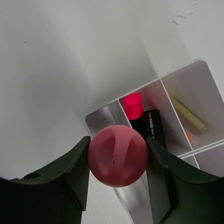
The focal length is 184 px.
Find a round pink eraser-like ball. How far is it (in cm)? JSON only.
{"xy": [117, 155], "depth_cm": 11.8}
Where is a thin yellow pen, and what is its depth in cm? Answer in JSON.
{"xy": [188, 114], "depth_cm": 25.6}
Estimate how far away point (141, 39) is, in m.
0.320
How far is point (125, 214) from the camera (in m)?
0.312
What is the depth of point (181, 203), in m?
0.064
